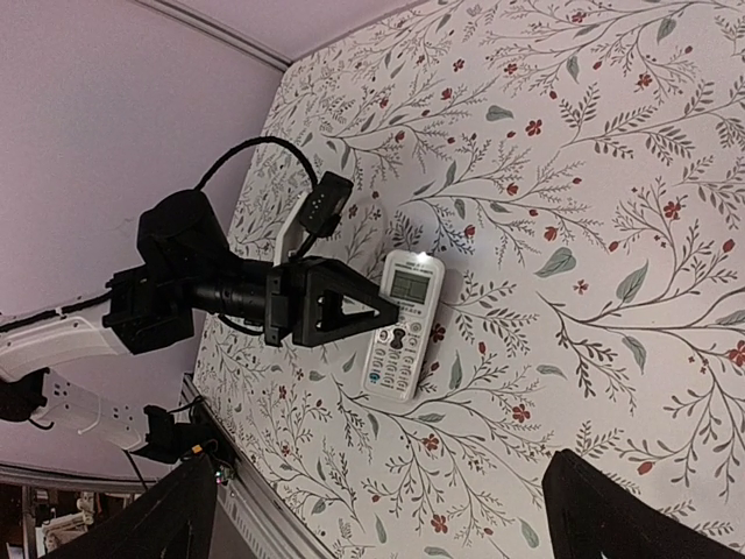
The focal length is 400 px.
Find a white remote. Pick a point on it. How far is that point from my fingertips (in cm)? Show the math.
Where the fingertips would meet: at (379, 483), depth ≈ 9.3 cm
White remote: at (412, 276), depth ≈ 32.5 cm
Forward = object depth − fingertip depth = 32.5 − 9.3 = 23.2 cm
Right of the fingertips ≈ 3.0 cm
Down from the fingertips ≈ -5.4 cm
Straight-line distance = √(forward² + right² + down²) = √(23.2² + 3.0² + (-5.4)²) = 24.0 cm
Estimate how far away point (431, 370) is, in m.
0.339
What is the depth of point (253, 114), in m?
0.803
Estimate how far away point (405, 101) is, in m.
0.447
